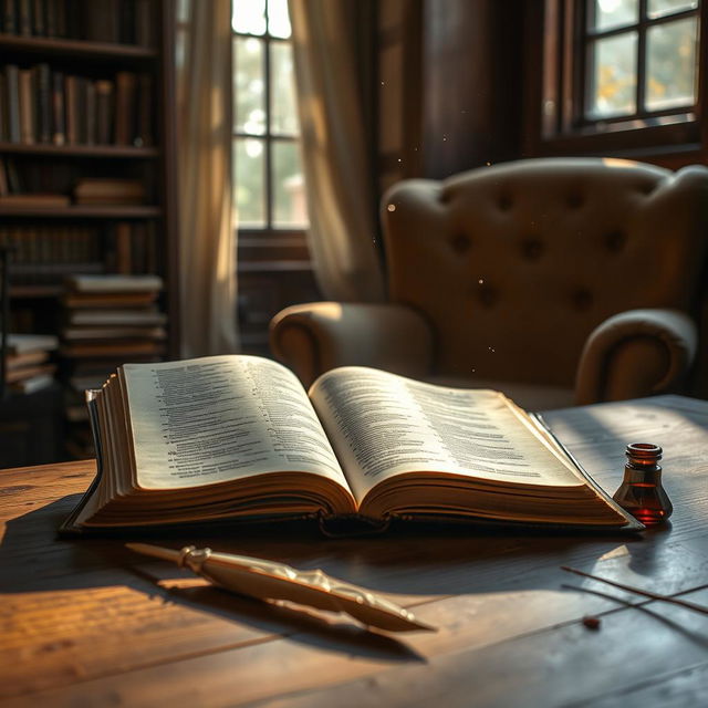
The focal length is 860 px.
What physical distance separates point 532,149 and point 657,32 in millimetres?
557

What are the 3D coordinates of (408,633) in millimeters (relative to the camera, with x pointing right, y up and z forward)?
(37, -189, 585)

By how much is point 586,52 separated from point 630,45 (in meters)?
0.18

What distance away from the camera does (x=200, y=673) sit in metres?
0.53

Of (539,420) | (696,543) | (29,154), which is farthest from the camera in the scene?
(29,154)

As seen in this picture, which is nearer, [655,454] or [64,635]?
[64,635]

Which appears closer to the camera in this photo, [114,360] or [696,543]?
[696,543]

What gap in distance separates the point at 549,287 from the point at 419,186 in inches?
20.3

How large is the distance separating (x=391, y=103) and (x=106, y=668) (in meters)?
2.96

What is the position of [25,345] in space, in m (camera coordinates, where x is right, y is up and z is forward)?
(-0.91, 0.02, 2.41)

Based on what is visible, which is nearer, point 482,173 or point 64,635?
point 64,635

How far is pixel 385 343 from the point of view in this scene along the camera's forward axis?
7.52 feet

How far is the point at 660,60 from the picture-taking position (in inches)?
108

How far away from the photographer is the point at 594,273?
7.51ft

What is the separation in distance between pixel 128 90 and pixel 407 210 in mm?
1016

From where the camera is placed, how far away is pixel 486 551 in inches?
29.3

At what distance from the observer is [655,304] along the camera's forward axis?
7.04ft

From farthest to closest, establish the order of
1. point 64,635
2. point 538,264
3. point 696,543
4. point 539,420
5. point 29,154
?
point 29,154 > point 538,264 > point 539,420 > point 696,543 > point 64,635

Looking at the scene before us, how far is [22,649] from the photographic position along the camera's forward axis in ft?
1.85

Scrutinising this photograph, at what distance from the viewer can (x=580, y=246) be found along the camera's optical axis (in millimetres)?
2322

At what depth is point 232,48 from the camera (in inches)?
120

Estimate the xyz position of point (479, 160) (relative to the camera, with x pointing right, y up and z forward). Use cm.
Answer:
(46, 70, 316)

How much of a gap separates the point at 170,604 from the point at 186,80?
267cm
